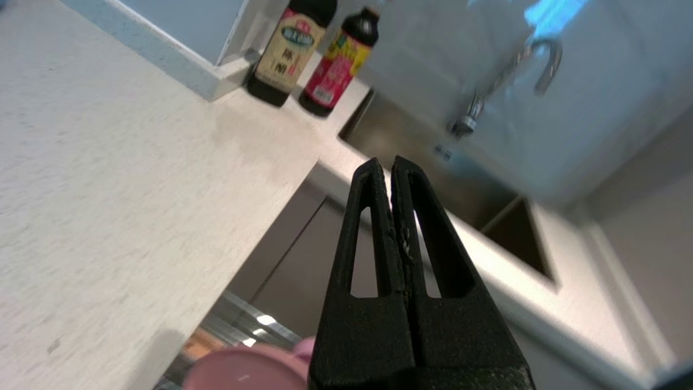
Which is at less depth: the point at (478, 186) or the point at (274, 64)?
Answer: The point at (274, 64).
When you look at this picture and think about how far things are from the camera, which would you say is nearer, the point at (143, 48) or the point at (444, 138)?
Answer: The point at (143, 48).
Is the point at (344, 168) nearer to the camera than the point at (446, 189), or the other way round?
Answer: The point at (344, 168).
